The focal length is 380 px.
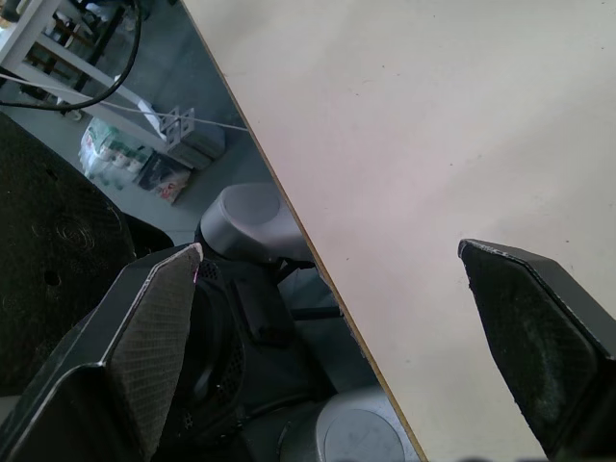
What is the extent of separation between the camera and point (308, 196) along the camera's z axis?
0.634 ft

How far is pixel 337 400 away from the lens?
28.1 cm

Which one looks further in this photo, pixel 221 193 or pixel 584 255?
pixel 221 193

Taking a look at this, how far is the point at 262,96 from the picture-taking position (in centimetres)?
24.6

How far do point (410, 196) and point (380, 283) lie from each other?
39 mm

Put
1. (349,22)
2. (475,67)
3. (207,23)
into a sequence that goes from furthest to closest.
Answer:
(207,23) → (349,22) → (475,67)

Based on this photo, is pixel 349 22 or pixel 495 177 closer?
pixel 495 177

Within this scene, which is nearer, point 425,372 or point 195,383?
point 425,372

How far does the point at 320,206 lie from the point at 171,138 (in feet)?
4.393

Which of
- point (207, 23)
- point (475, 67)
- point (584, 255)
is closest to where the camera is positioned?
point (584, 255)

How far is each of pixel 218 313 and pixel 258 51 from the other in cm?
19.9

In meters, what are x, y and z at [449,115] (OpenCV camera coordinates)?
(0.059, -0.048, 0.160)

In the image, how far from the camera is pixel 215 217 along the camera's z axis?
378mm

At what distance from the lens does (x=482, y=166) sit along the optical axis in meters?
0.144

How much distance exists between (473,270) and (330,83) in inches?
5.97

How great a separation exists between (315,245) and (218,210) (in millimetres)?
217

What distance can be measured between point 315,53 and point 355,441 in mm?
255

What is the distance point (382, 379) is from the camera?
143 mm

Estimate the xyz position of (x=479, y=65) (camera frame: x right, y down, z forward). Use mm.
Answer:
(72, -69, 159)

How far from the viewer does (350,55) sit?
0.688ft

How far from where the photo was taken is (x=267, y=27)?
0.272 meters

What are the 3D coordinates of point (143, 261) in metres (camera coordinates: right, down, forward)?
(-0.037, 0.007, 0.082)

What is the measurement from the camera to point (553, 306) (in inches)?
2.60
